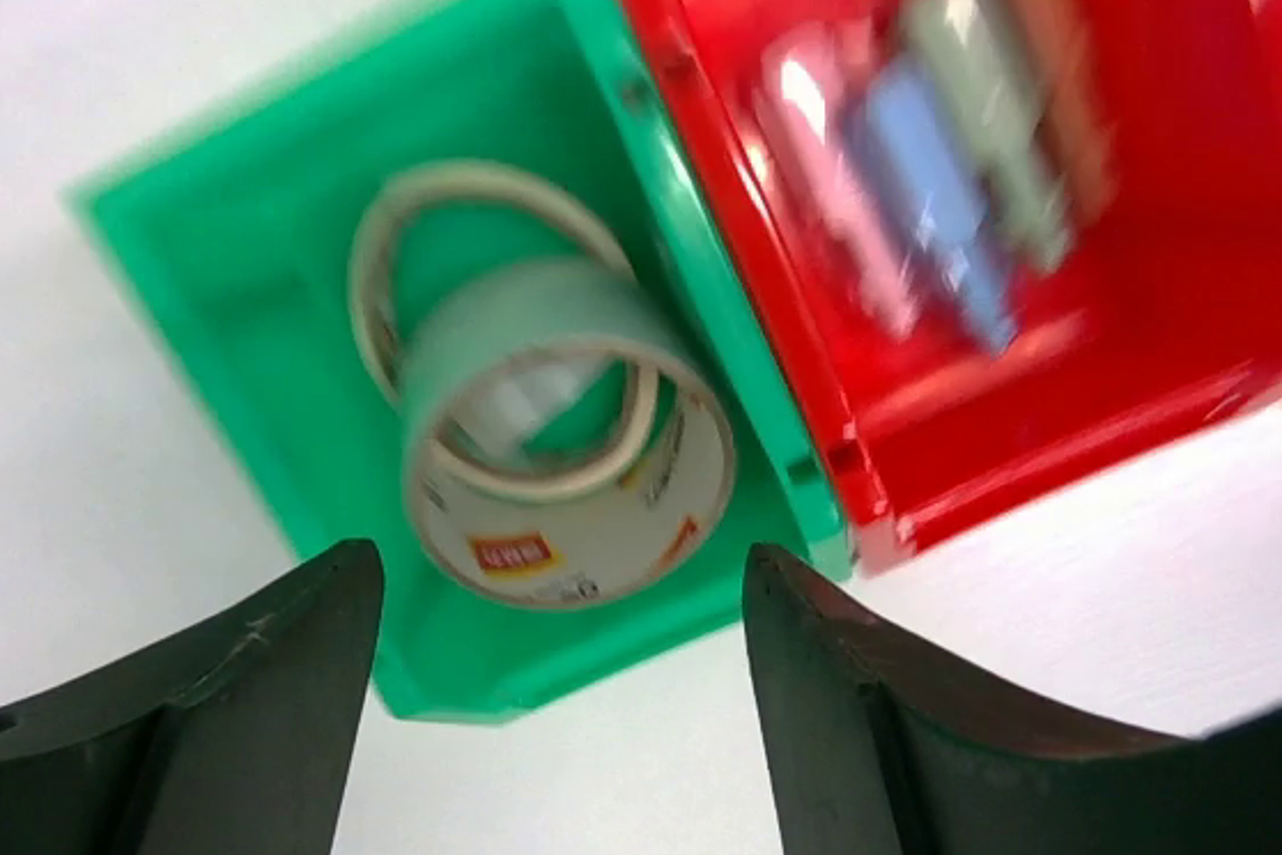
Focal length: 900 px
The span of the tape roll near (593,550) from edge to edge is 0.07 m.
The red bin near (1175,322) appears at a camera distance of 0.24 m.
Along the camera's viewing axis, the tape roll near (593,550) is 0.25 m out.
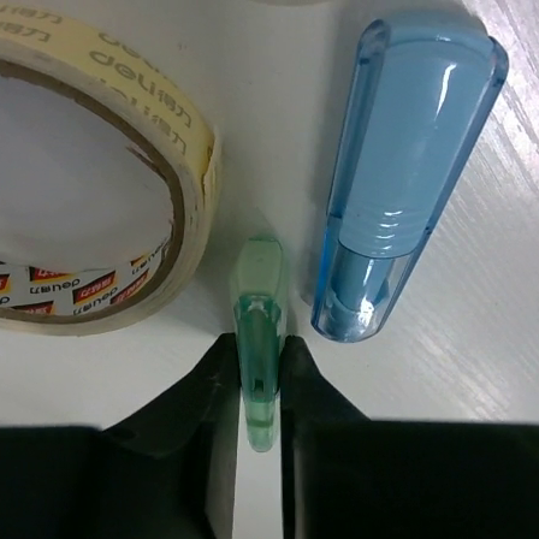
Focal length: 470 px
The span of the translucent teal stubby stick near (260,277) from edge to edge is 0.01 m.
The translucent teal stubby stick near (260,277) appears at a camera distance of 0.11 m.
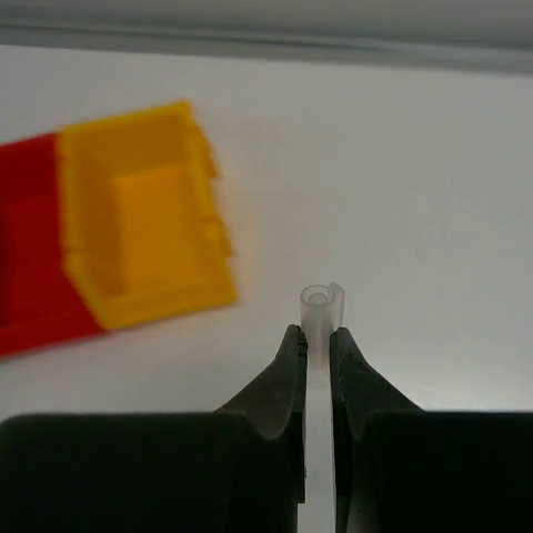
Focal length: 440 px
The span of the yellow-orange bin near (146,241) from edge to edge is 0.12 m.
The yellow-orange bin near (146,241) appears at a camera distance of 0.43 m.
